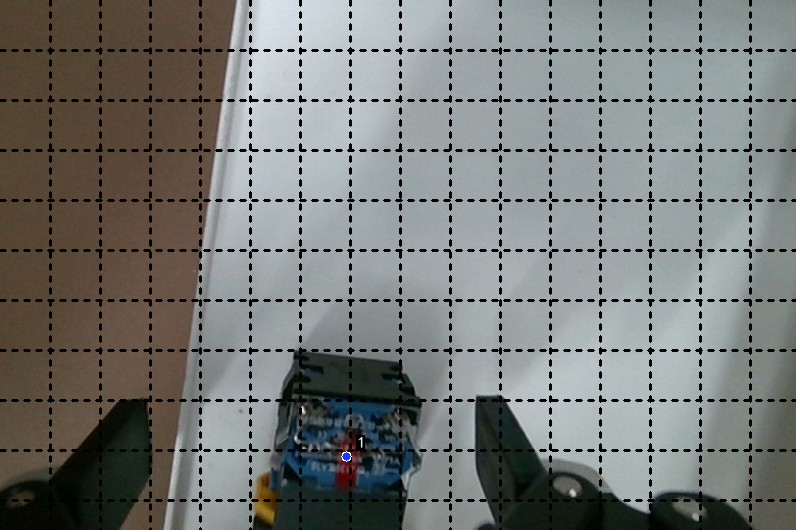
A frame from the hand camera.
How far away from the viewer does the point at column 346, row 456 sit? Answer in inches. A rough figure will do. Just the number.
5
